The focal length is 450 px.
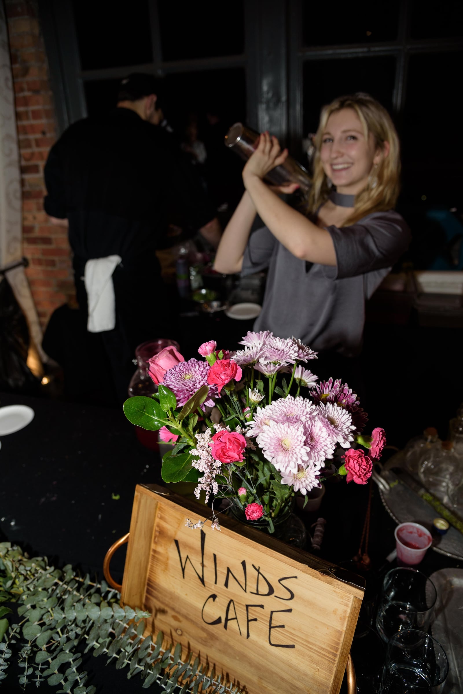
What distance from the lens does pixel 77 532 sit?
98cm

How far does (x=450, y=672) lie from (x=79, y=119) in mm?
2946

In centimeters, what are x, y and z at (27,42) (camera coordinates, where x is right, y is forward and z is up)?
(-113, 250, 169)

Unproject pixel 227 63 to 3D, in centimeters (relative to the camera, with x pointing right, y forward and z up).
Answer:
(-2, 240, 151)

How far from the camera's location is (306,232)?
3.98ft

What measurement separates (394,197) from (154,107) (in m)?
1.25

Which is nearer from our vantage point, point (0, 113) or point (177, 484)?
point (177, 484)

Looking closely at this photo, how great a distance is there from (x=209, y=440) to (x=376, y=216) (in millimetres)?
1014

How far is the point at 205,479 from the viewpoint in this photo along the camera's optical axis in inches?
22.5

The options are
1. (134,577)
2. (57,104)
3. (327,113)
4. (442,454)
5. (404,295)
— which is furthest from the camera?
(57,104)

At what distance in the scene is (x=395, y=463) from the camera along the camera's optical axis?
1108 mm

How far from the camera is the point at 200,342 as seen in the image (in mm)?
2033

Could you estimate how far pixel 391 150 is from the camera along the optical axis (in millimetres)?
1371

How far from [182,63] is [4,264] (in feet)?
5.06

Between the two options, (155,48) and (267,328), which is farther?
(155,48)

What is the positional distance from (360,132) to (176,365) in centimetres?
111

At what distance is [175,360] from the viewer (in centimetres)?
67

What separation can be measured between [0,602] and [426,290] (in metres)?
2.21

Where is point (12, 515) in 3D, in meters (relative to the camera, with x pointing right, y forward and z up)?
(-0.50, 1.03, -0.39)

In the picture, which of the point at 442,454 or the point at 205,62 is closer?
the point at 442,454

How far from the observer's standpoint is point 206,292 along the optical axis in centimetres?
240

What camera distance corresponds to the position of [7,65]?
8.02ft

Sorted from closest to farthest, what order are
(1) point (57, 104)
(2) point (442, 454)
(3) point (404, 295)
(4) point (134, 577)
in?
(4) point (134, 577)
(2) point (442, 454)
(3) point (404, 295)
(1) point (57, 104)
